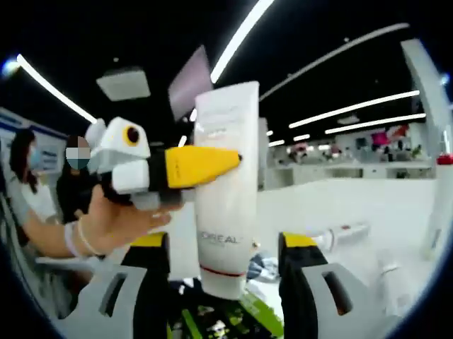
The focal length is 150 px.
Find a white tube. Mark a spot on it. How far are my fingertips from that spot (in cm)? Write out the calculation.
Where the fingertips would meet: pixel (237, 229), depth ≈ 12.8 cm
White tube: pixel (227, 118), depth ≈ 10.3 cm
Forward = object depth − fingertip depth = 10.3 − 12.8 = -2.5 cm
Right of the fingertips ≈ -0.9 cm
Down from the fingertips ≈ -9.1 cm
Total distance = √(forward² + right² + down²) = √((-2.5)² + (-0.9)² + (-9.1)²) = 9.5 cm
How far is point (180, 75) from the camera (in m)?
0.951
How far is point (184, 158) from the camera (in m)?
0.093
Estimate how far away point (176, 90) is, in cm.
103.5
